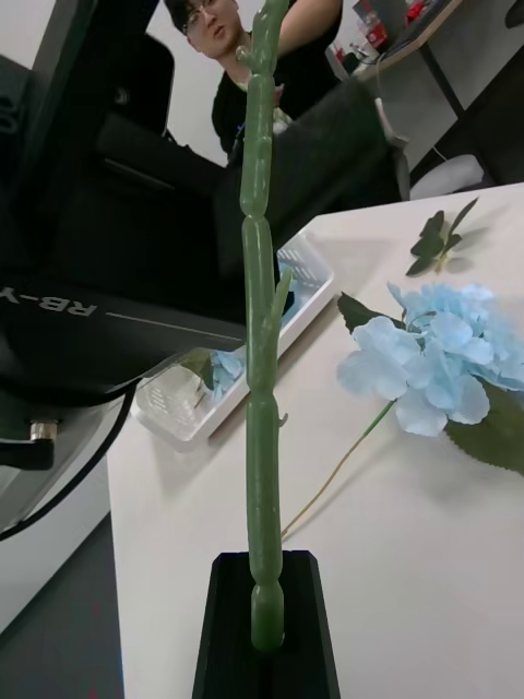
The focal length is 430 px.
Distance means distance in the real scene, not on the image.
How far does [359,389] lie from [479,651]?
180 mm

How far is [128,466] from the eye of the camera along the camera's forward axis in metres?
0.820

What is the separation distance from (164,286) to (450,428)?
31.7cm

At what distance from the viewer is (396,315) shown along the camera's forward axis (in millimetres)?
524

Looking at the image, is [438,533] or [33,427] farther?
[438,533]

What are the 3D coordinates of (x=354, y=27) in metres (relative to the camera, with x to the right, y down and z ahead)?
(0.469, -1.548, 2.031)

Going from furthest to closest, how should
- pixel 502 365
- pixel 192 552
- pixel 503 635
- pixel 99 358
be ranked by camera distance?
pixel 192 552, pixel 502 365, pixel 503 635, pixel 99 358

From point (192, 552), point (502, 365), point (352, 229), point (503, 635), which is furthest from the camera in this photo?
point (352, 229)

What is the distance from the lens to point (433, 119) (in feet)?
7.779

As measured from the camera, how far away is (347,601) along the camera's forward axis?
1.074 ft

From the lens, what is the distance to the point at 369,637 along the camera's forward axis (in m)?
0.298

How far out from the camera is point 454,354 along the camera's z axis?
305mm

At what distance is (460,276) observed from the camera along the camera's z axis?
1.591 ft

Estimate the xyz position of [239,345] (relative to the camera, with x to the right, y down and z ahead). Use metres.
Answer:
(-0.005, -0.002, 0.140)

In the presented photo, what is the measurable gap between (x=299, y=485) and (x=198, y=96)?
2.173 meters

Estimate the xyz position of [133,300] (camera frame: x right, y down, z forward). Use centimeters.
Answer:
(-3.2, -1.3, 11.1)

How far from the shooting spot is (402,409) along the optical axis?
12.60 inches

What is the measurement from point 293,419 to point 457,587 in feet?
0.914

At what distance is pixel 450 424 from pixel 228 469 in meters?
0.301

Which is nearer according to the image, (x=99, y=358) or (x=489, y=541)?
(x=99, y=358)

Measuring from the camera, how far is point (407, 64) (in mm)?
2210

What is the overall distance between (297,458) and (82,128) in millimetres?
432
